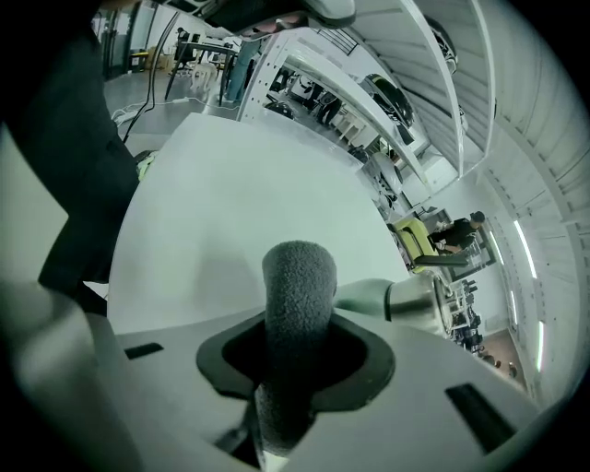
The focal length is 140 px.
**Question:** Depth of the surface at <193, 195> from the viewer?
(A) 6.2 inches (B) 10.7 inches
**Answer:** (A)

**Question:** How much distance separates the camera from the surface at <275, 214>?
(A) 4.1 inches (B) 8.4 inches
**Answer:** (B)

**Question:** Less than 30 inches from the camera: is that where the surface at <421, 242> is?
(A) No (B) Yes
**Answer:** (A)

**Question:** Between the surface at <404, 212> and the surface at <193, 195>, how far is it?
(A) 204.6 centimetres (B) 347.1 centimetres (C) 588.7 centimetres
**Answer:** (A)

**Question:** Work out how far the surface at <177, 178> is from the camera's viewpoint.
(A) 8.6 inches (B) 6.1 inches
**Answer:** (B)

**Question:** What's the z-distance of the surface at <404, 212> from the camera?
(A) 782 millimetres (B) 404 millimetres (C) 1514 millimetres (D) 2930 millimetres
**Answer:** (C)

